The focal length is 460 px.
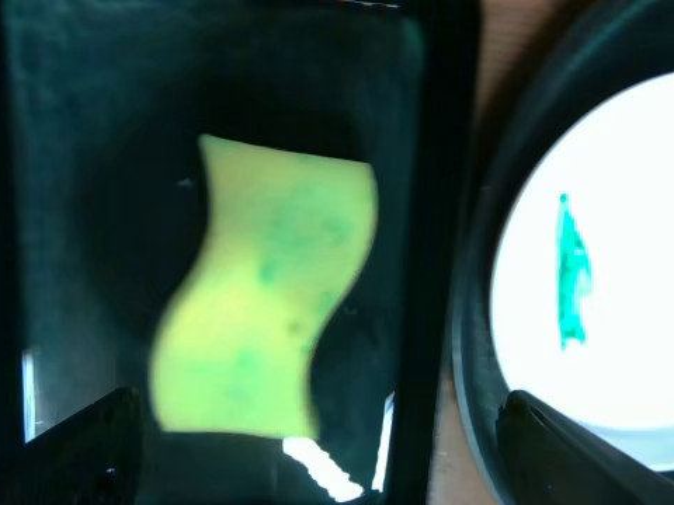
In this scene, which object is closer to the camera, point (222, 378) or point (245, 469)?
point (222, 378)

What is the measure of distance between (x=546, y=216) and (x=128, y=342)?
202mm

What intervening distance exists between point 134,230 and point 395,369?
0.14 metres

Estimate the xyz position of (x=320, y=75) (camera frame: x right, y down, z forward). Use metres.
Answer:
(-0.007, -0.076, 0.196)

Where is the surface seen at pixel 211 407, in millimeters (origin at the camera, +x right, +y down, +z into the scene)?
(-51, 63, 182)

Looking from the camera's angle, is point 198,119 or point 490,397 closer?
point 198,119

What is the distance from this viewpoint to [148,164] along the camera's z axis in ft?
0.63

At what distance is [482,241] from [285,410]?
11.4cm

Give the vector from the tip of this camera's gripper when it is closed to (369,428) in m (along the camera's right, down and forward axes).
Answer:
(0.020, 0.054, 0.132)

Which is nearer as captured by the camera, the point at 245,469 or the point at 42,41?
the point at 42,41

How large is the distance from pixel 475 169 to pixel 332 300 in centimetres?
9.2

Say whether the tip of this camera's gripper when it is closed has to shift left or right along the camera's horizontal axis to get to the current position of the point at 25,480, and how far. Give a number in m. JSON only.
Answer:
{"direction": "left", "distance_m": 0.037}

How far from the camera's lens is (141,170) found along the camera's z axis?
193 mm

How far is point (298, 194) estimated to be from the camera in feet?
0.57

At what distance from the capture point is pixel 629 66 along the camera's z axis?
0.21 meters

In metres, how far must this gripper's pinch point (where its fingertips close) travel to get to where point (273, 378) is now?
0.09

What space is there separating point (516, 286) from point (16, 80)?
0.775 feet

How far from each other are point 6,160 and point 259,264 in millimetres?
116

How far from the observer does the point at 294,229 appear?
0.578 feet

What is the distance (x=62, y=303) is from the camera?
0.20 metres

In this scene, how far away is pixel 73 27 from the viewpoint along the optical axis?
18.0 centimetres

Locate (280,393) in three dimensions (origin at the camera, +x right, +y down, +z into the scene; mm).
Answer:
(-23, 57, 185)

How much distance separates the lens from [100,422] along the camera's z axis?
0.08 meters

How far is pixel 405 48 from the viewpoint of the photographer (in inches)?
7.81

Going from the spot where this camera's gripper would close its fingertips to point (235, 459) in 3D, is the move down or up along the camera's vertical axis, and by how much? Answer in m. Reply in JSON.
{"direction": "down", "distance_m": 0.067}
